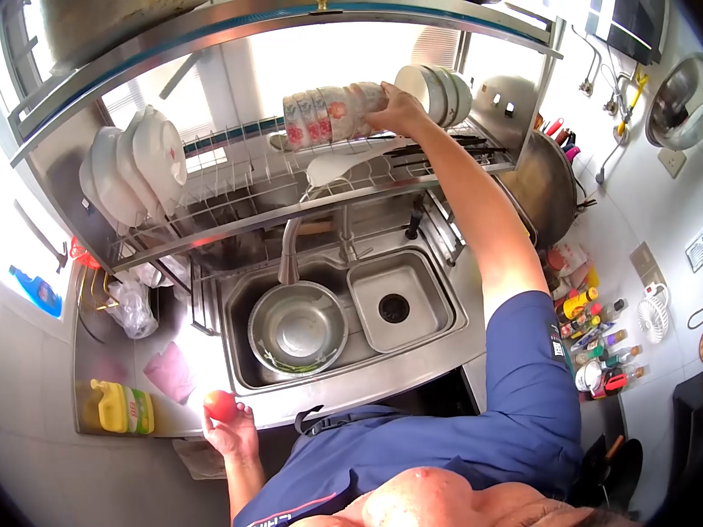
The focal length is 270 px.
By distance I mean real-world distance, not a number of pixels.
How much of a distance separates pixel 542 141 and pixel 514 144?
224 mm

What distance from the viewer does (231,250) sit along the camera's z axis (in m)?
0.64

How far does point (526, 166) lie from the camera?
65.5 centimetres

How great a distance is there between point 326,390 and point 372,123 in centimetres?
64.0

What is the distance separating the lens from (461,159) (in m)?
0.33

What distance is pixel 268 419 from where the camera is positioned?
0.62m

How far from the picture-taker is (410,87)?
49.8cm

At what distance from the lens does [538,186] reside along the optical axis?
629 mm

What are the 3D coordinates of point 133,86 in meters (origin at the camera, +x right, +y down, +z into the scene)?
(-0.474, -0.381, 0.343)

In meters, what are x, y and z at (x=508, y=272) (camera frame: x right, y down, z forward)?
(0.188, 0.013, 0.285)

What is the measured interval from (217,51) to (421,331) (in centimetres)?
98.0

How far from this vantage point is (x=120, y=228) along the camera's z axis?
12.61 inches

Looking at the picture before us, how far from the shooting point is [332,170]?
44.9 cm

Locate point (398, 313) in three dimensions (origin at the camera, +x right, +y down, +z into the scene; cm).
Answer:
(16.4, 17.6, 92.9)

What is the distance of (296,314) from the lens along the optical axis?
955 mm

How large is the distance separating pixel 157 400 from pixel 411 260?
39.99 inches
